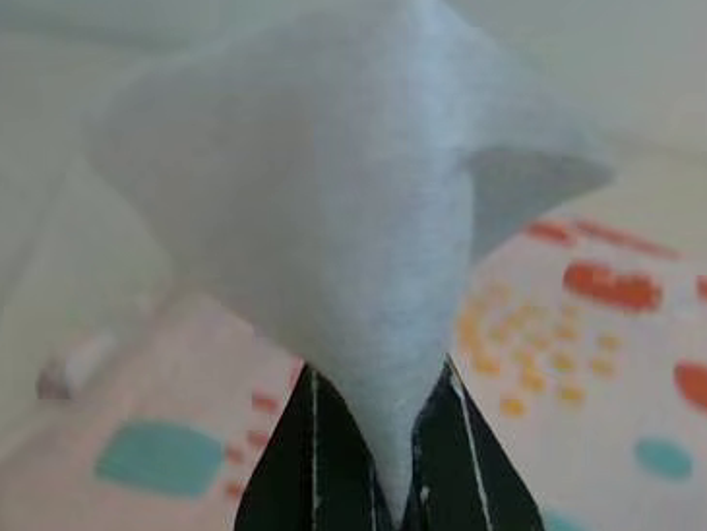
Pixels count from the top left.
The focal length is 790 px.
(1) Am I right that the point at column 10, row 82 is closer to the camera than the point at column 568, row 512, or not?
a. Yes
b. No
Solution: b
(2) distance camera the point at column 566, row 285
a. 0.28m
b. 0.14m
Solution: a
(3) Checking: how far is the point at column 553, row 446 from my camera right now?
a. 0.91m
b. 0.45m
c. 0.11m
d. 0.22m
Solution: d
